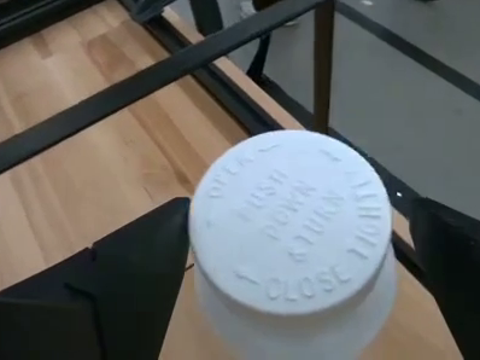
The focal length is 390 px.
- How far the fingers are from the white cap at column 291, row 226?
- 1.4 centimetres
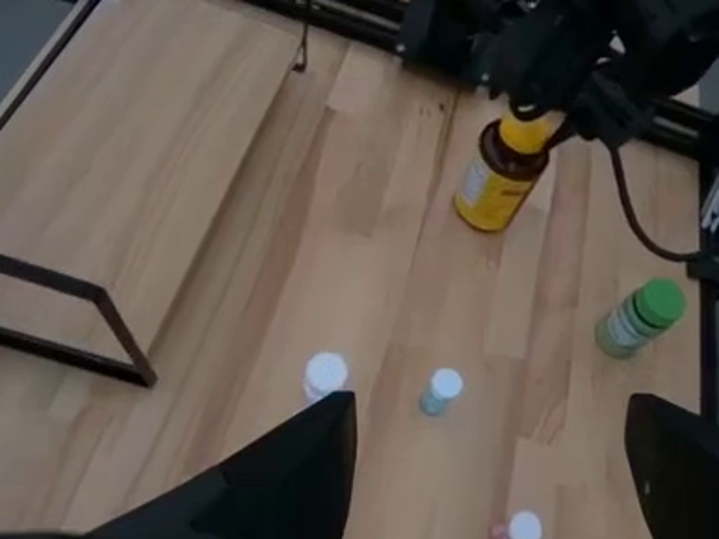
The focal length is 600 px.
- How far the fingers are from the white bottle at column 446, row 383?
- 40.0 centimetres
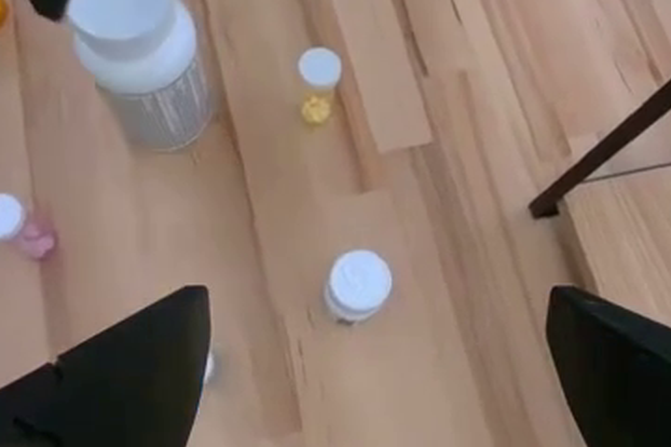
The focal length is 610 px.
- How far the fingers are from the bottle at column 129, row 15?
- 24.0 centimetres
